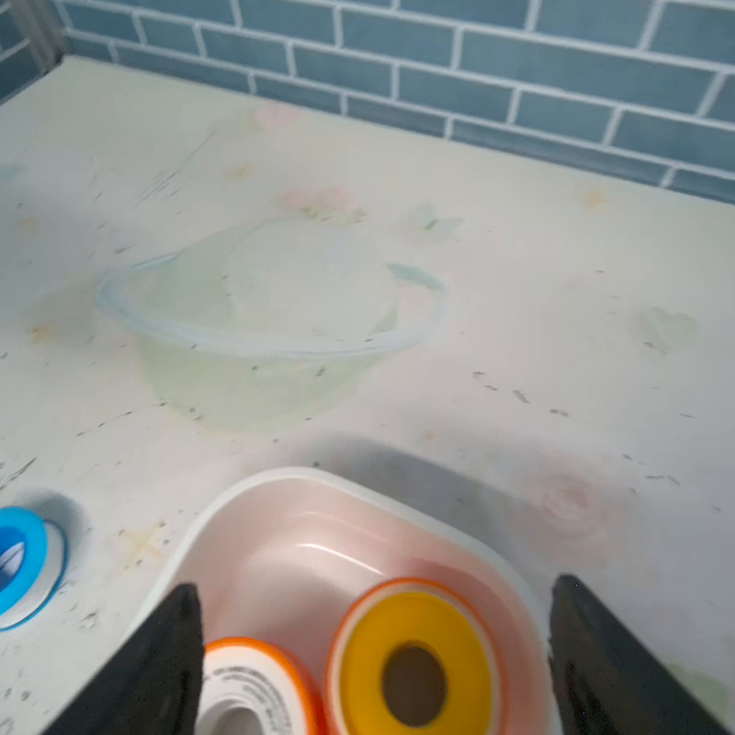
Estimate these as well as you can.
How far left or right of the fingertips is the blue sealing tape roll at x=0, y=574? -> Left 20.8 centimeters.
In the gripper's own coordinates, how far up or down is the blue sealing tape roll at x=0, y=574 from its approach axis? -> Down 15.0 centimeters.
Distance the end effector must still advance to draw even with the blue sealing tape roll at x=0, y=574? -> Roughly 11.9 centimeters.
